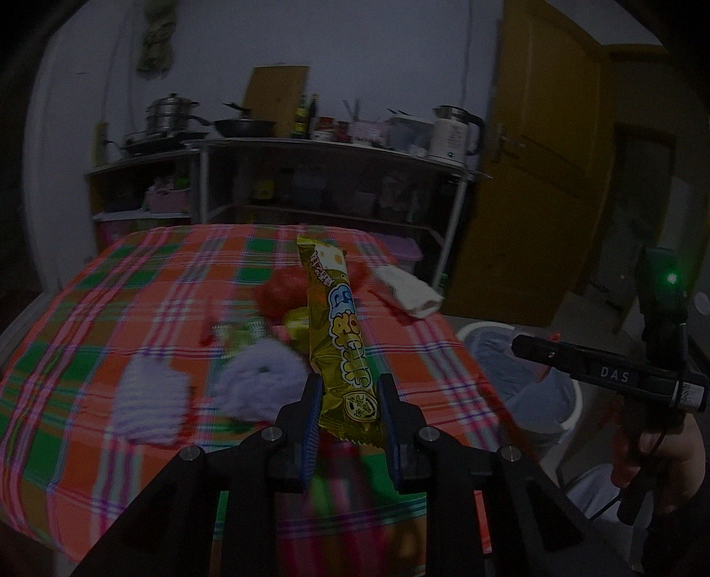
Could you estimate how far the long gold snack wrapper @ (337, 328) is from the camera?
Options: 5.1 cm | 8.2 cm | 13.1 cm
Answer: 13.1 cm
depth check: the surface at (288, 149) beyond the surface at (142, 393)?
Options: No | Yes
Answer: Yes
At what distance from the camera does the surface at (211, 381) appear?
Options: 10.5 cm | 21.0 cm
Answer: 21.0 cm
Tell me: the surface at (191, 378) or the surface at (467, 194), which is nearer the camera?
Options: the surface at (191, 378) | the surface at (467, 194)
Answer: the surface at (191, 378)
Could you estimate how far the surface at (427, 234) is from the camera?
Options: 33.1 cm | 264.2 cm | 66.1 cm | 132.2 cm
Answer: 132.2 cm
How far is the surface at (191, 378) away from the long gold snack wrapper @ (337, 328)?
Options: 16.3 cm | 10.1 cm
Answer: 16.3 cm
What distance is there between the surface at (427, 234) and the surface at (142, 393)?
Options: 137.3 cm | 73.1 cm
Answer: 137.3 cm
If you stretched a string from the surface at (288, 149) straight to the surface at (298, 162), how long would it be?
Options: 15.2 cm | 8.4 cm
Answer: 8.4 cm
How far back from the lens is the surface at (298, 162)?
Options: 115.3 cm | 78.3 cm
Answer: 115.3 cm
